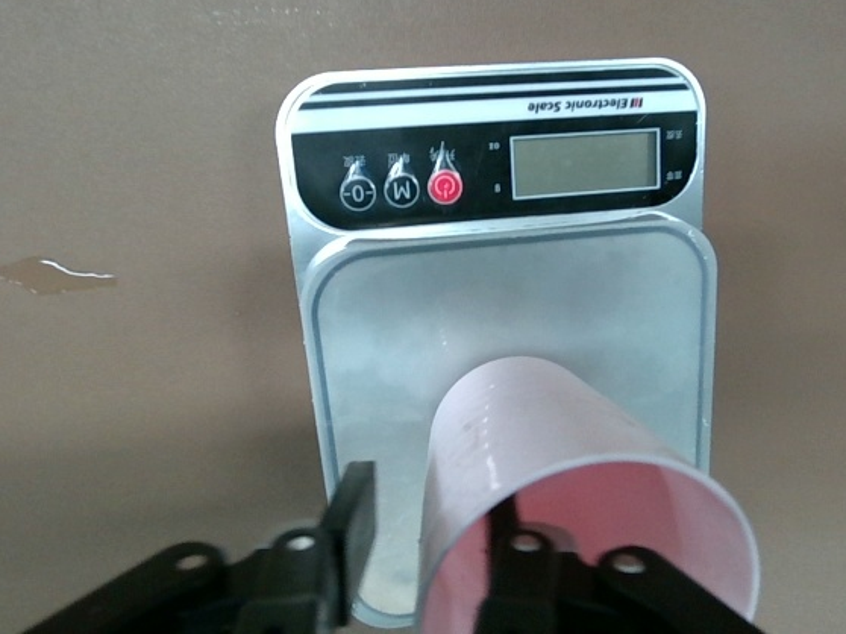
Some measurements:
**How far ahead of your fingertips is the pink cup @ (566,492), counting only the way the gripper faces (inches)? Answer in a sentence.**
The forward offset of the pink cup @ (566,492) from the gripper's fingertips along the gripper's pointing direction is 0.9 in.

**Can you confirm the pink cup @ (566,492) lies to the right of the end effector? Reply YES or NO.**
YES

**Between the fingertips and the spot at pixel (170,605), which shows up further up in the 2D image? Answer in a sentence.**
The fingertips are further up in the 2D image.

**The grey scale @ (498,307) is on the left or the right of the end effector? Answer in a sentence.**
In this image, the grey scale @ (498,307) sits on the gripper's right.

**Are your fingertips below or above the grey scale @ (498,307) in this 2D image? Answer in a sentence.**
The fingertips appear below the grey scale @ (498,307) in the 2D image.

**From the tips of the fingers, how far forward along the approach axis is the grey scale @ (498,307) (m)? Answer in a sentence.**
Projected onto the approach axis, the distance from the fingertips to the grey scale @ (498,307) comes to 0.039 m.

